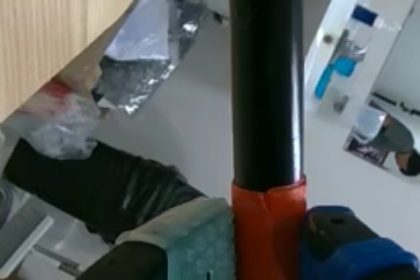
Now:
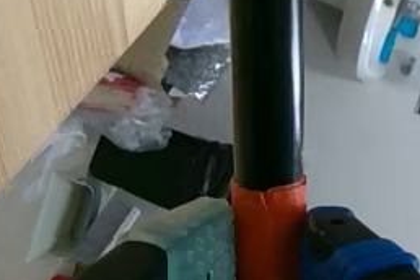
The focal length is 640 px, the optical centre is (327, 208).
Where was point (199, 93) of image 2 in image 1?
[129, 106]
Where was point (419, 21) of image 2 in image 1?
[356, 61]
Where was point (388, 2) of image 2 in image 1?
[327, 39]
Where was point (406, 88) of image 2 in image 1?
[337, 125]
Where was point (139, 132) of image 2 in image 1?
[62, 139]
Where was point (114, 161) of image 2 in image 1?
[32, 167]
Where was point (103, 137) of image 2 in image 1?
[22, 141]
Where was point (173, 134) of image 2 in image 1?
[98, 145]
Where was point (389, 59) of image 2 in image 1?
[324, 95]
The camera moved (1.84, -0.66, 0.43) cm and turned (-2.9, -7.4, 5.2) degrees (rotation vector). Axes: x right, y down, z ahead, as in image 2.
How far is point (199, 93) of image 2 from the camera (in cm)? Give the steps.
Match in image 1: (129, 106)
Lens distortion: small
Without the rotation = (129, 106) rotated by (2.9, 7.4, -5.2) degrees = (206, 91)
Shift in x = 206 - 199 = 7 px, too small to triangulate
Depth by eye ~ 194.6 cm
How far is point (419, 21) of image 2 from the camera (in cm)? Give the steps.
Match in image 1: (356, 61)
Lens distortion: small
Without the rotation = (356, 61) rotated by (2.9, 7.4, -5.2) degrees = (425, 18)
Shift in x = 425 - 419 = 6 px, too small to triangulate
Depth by eye ~ 215.0 cm
